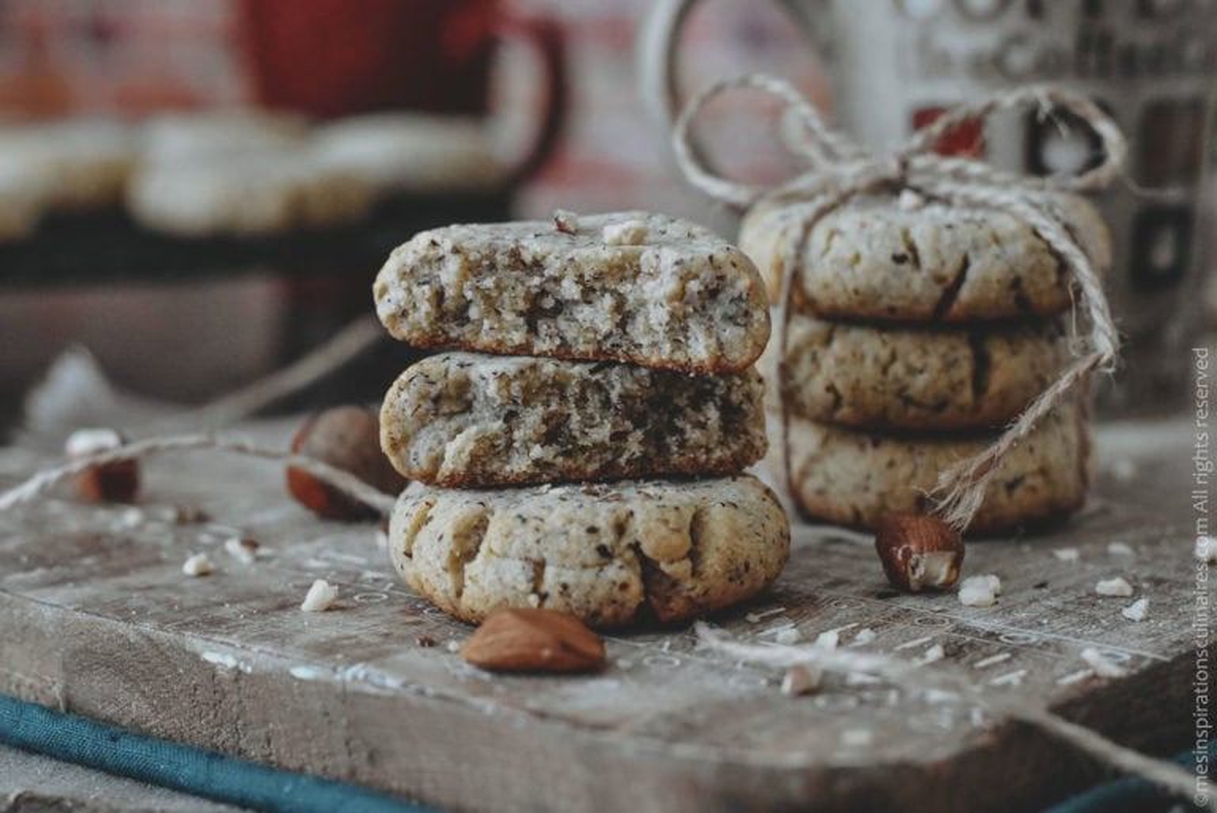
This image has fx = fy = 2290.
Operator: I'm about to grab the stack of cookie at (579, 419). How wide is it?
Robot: Width-wise, the stack of cookie at (579, 419) comes in at 6.3 cm.
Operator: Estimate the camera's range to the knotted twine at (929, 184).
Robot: The depth of the knotted twine at (929, 184) is 40.2 cm.
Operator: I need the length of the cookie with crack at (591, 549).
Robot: Tip to tip, the cookie with crack at (591, 549) measures about 5.9 cm.
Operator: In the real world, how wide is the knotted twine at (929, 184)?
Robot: A grasp on the knotted twine at (929, 184) requires a jaw opening of about 8.0 cm.
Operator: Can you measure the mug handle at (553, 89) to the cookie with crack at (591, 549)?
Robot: The cookie with crack at (591, 549) lies at a distance from the mug handle at (553, 89) of about 38.1 cm.
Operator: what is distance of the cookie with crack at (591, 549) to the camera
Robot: Along the camera's viewing axis, the cookie with crack at (591, 549) is 33.8 cm out.
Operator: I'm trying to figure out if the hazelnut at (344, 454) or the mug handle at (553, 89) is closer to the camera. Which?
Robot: Between the hazelnut at (344, 454) and the mug handle at (553, 89), the one more in the foreground is the hazelnut.
